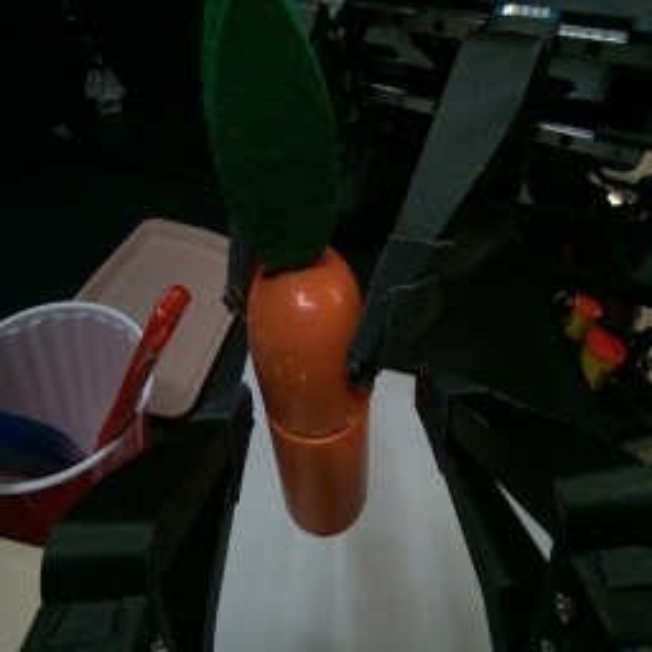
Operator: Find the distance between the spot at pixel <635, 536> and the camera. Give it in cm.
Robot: 7.2 centimetres
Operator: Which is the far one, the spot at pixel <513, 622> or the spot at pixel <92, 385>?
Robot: the spot at pixel <92, 385>
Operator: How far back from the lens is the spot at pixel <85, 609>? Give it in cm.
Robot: 6.9 centimetres
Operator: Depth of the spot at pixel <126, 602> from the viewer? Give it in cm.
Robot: 6.9 centimetres
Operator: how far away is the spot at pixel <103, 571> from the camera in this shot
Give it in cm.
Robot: 6.9 centimetres
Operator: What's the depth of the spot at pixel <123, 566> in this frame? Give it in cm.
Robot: 6.9 centimetres
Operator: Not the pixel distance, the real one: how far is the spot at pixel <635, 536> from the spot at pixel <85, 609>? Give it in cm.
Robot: 9.9 centimetres
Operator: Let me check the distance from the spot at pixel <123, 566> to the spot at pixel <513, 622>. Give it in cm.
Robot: 9.0 centimetres
